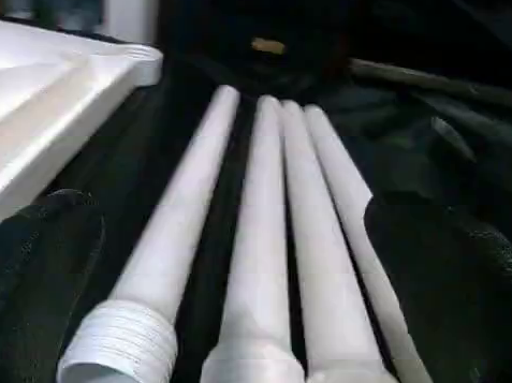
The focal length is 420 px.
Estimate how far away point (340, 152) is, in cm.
38.1
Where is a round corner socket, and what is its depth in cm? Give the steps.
Location: (117, 363)
Endpoints: (69, 346), (169, 379)
Size in the image = √((169 - 69)² + (379 - 346)²) = 105 px
Physical size ≈ 4.9 cm
Distance from the camera = focal length × physical size / size in the image = 420 × 4.9 / 105 = 19.6 cm
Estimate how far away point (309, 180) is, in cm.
33.4
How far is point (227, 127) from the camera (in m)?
0.424
